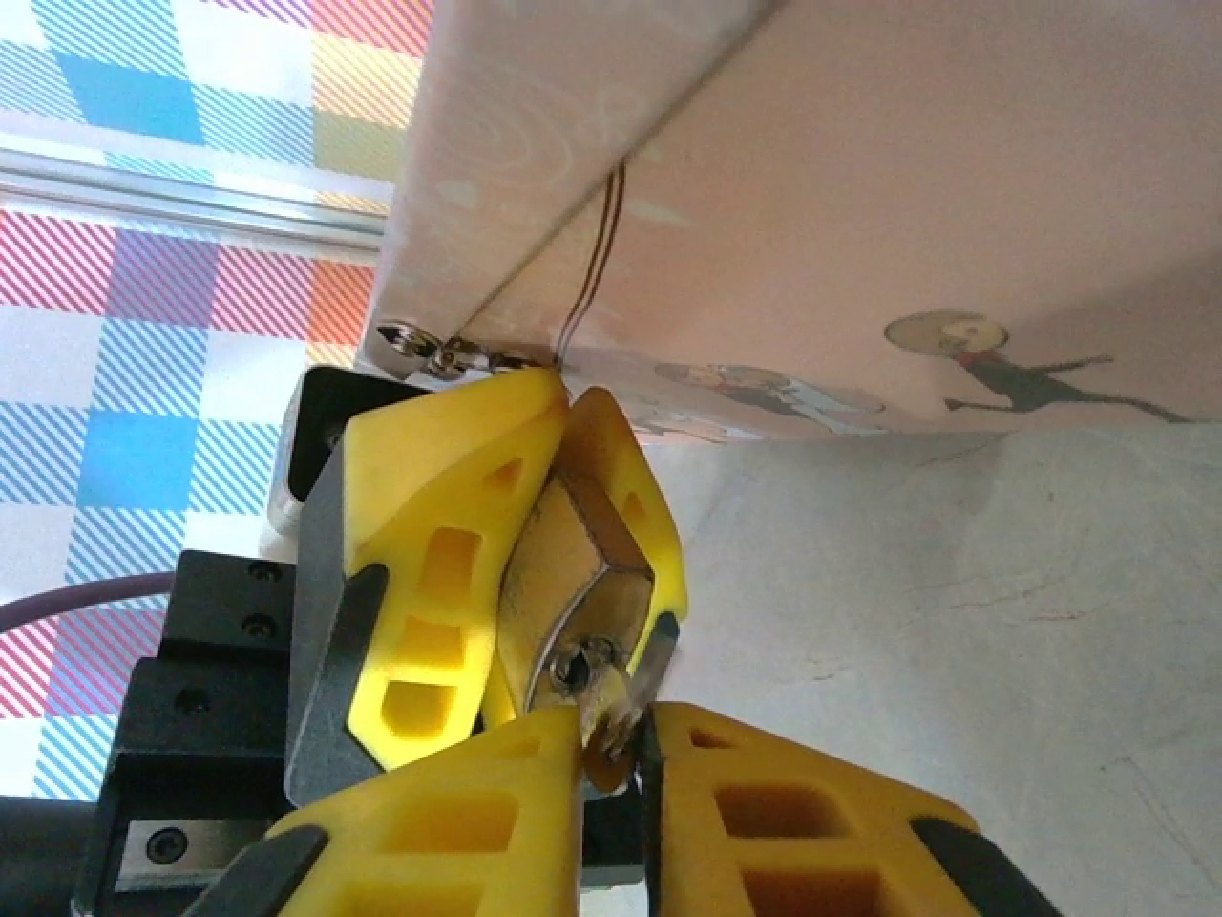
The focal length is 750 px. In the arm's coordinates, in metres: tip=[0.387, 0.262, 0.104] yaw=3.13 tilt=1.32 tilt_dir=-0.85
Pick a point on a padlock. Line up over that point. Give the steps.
Padlock: at (569, 564)
Going straight down, the gripper lands at: (1124, 735)
Gap right in the picture ≈ 0.003 m
Gap up in the picture ≈ 0.022 m
Picture right, in the arm's axes = (cos(yaw), sin(yaw)) = (cos(3.13), sin(3.13)) = (-1.000, 0.012)
Picture up, in the arm's axes = (-sin(yaw), cos(yaw)) = (-0.012, -1.000)
Move = gap right × picture right + gap up × picture up = 0.003 × (-1.000, 0.012) + 0.022 × (-0.012, -1.000) = (-0.003, -0.022) m
Goal = tip + move = (0.387, 0.262) + (-0.003, -0.022) = (0.384, 0.240) m
Distance to move = √((-0.003)² + (-0.022)²) = 0.022 m
Lined up to begin with (within 0.02 m)? 0.022 ≥ 0.02, so no
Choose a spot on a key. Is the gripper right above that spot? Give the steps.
Key: at (615, 692)
Going straight down, the gripper lands at: (1124, 735)
Gap right in the picture ≈ 0.000 m
Gap up in the picture ≈ 0.006 m
Picture right, in the arm's axes = (cos(yaw), sin(yaw)) = (cos(3.13), sin(3.13)) = (-1.000, 0.012)
Picture up, in the arm's axes = (-sin(yaw), cos(yaw)) = (-0.012, -1.000)
Move = gap right × picture right + gap up × picture up = 0.000 × (-1.000, 0.012) + 0.006 × (-0.012, -1.000) = (0.000, -0.006) m
Goal = tip + move = (0.387, 0.262) + (0.000, -0.006) = (0.387, 0.256) m
Distance to move = √(0.000² + (-0.006)²) = 0.006 m
Lined up (within 0.02 m)? 0.006 < 0.02, so yes
